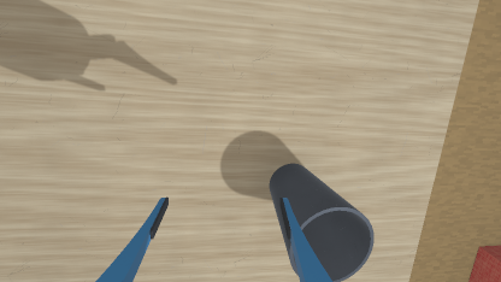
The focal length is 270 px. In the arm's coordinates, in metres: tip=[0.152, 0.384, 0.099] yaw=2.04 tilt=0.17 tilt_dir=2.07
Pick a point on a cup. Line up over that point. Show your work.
Cup: pixel (328, 231)
Spot straight below the gripper: (211, 127)
Error right in the image ≈ 0.106 m
Error up in the image ≈ -0.093 m
Image right, in the arm's axes = (cos(yaw), sin(yaw)) = (cos(2.04), sin(2.04)) = (-0.452, 0.892)
Image up, in the arm's axes = (-sin(yaw), cos(yaw)) = (-0.892, -0.452)
Move = error right × image right + error up × image up = 0.106 × (-0.452, 0.892) + (-0.093) × (-0.892, -0.452) = (0.035, 0.137) m
Goal = tip + move = (0.152, 0.384) + (0.035, 0.137) = (0.187, 0.521) m
Length of the move = √(0.035² + 0.137²) = 0.141 m
Already lined up (within 0.02 m)? 0.141 ≥ 0.02, so no
